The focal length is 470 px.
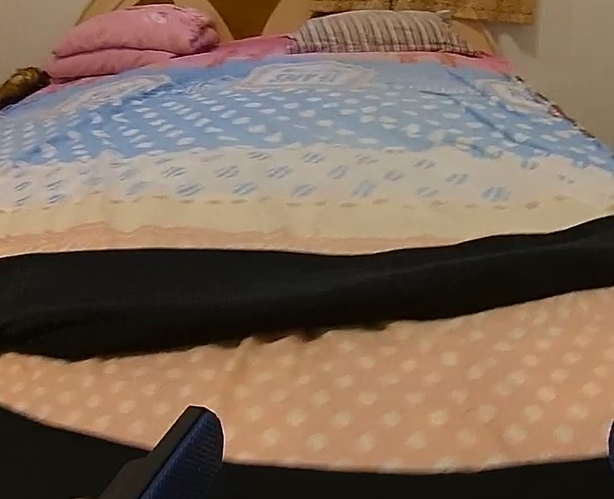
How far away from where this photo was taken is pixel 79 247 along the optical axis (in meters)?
0.445

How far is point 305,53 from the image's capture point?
135.9cm

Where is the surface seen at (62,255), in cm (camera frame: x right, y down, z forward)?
(-25.4, 0.3, 43.2)

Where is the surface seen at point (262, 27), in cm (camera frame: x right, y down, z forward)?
(-21.9, -89.5, 174.8)

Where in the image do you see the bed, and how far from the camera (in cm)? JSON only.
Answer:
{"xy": [562, 368], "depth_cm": 22.5}

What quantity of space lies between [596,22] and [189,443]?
2.172 m

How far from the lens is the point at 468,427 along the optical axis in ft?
0.667

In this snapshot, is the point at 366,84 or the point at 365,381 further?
the point at 366,84

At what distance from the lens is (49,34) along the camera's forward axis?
183.7 centimetres

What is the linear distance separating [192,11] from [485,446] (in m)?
1.754

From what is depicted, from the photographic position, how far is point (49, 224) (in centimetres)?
50.7

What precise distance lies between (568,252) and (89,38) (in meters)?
1.685

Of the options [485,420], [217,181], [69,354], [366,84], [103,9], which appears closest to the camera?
[485,420]

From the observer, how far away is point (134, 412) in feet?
0.813

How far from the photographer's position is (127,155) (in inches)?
26.76

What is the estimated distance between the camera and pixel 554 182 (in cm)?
47.4

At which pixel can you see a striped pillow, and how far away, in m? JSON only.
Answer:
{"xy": [380, 30], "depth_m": 1.448}

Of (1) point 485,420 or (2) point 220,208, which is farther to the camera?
(2) point 220,208

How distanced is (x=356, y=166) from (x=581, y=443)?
43.7cm
